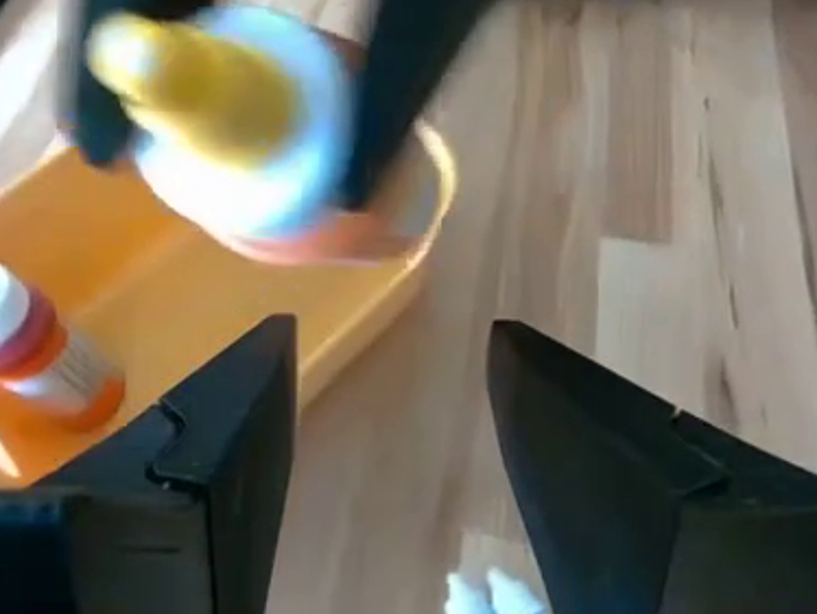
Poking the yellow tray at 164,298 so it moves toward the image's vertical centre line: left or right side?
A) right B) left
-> B
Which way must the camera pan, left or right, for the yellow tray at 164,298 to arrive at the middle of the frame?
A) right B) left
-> B
